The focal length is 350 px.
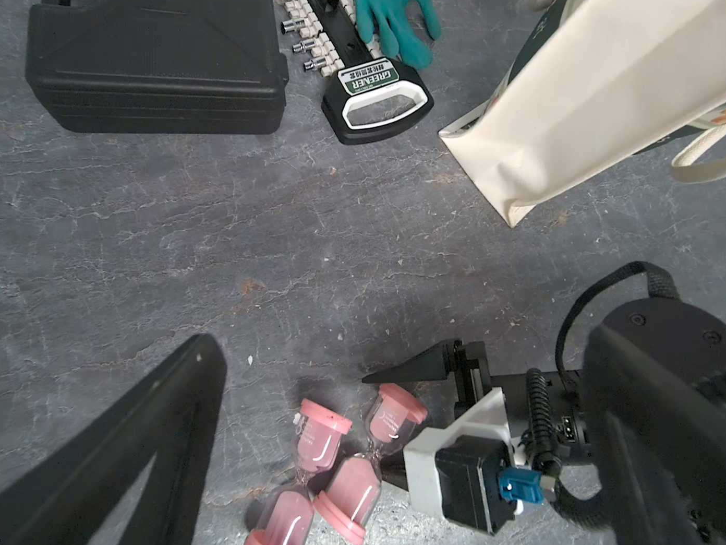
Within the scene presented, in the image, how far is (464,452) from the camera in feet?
0.714

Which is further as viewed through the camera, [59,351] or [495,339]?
[495,339]

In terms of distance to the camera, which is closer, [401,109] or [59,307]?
[59,307]

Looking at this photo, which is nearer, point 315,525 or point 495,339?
point 315,525

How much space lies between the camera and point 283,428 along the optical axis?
0.299 metres

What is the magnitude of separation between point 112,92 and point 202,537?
0.331 meters

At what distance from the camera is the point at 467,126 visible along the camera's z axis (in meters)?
0.427

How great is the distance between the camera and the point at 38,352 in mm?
248

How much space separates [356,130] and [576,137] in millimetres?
208

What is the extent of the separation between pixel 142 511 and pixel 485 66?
553mm

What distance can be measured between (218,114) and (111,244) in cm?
14.7

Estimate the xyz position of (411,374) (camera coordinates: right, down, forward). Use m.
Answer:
(0.040, 0.079, 0.302)

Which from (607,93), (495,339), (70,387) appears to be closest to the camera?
(70,387)

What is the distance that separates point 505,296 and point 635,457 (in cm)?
34.3

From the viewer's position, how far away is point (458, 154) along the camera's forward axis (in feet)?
1.337

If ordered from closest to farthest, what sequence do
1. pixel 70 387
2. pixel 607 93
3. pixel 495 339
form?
pixel 70 387
pixel 607 93
pixel 495 339

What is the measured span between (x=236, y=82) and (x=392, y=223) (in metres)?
0.203

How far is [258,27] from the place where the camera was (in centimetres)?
31.4

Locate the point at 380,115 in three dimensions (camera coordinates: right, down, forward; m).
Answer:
(0.019, -0.170, 0.398)

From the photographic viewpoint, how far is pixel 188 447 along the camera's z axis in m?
0.081

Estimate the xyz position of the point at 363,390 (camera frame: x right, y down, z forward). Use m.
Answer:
(0.000, 0.105, 0.343)

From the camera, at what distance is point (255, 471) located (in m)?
0.278

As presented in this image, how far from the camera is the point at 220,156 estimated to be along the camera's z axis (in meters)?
0.350
